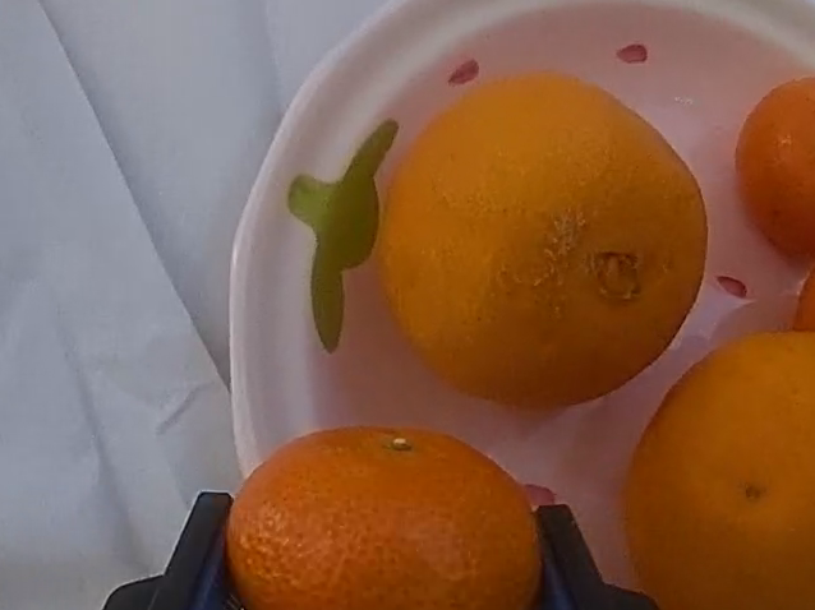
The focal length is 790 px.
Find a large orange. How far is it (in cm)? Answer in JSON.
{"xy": [542, 245], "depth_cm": 12.5}
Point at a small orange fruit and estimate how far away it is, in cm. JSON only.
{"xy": [378, 550], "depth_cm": 9.3}
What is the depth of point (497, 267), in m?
0.126
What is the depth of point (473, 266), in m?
0.128
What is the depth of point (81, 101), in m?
0.165
